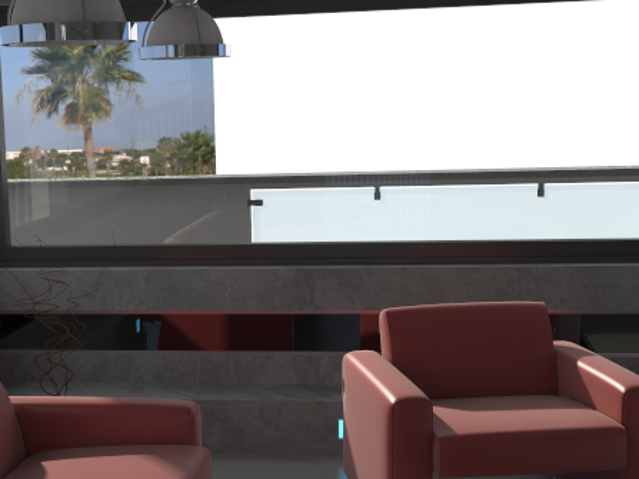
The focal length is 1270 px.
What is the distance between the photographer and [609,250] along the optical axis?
708cm

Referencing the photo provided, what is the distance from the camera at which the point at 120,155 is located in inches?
287

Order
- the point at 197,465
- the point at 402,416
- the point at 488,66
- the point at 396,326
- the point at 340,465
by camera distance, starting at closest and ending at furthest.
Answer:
1. the point at 197,465
2. the point at 402,416
3. the point at 396,326
4. the point at 340,465
5. the point at 488,66

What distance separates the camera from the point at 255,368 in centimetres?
717

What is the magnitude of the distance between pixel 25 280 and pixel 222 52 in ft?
8.38

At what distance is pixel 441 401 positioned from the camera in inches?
235

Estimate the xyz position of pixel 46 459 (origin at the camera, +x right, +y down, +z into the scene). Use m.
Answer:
(-1.10, 0.89, 5.01)

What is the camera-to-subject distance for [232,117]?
721cm

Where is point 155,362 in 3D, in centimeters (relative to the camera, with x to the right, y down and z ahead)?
(-94, 70, 721)

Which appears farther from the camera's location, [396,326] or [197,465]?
[396,326]

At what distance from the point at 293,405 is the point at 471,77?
79.2 inches

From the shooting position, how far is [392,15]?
279 inches

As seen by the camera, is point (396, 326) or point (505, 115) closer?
point (396, 326)

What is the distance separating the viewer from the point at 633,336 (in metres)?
6.98

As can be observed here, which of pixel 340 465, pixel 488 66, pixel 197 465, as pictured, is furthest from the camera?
pixel 488 66

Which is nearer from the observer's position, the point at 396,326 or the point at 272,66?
the point at 396,326

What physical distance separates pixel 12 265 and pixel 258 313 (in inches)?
59.0

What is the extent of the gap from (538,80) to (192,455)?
10.4 feet

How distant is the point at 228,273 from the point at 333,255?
0.60 meters

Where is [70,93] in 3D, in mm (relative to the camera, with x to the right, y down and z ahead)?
(-1429, -840, 7266)

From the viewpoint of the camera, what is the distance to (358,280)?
278 inches

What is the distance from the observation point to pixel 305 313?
280 inches

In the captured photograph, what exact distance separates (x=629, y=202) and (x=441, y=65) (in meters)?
1.25
